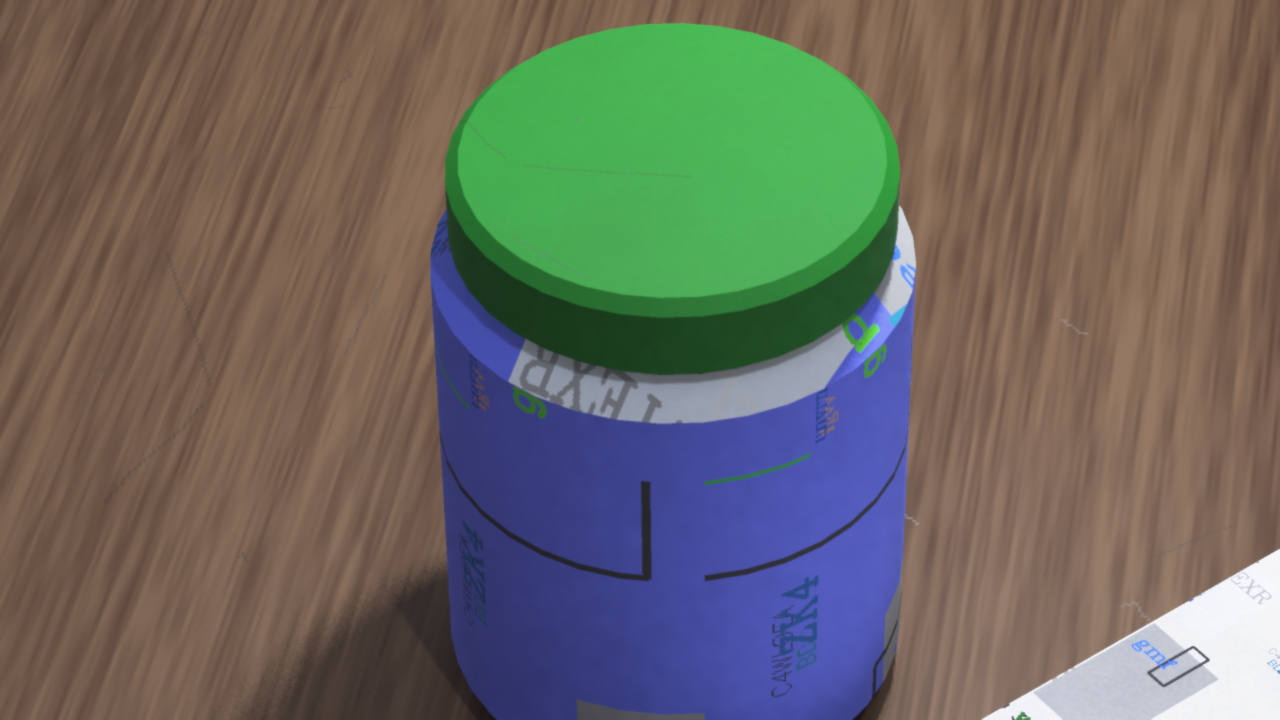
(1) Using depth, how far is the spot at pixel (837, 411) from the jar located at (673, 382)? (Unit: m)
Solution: As the crow flies, the spot at pixel (837, 411) to the jar located at (673, 382) is 0.027 m.
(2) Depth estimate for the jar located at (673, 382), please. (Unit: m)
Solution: From the viewpoint of this photo, the jar located at (673, 382) is 0.612 m away.
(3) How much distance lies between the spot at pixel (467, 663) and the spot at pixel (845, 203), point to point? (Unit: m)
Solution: Between the spot at pixel (467, 663) and the spot at pixel (845, 203), the distance is 0.110 m.
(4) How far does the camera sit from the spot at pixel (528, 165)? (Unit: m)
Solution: The spot at pixel (528, 165) is at a depth of 0.624 m.
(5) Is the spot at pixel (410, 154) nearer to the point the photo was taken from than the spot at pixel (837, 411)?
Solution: No
